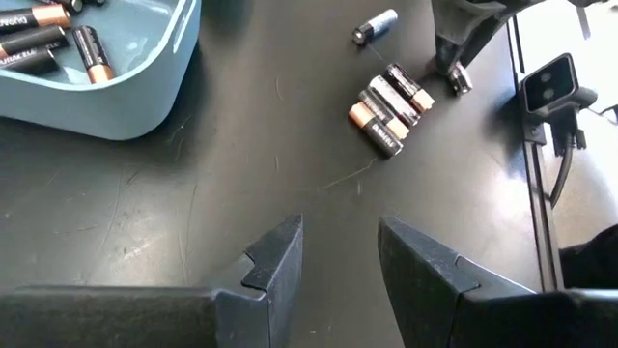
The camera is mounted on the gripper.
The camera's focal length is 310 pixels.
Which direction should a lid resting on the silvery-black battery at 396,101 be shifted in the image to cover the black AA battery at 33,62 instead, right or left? left
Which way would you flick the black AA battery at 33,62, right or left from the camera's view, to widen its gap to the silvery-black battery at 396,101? left
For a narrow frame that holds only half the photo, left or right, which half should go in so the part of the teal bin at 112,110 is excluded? right
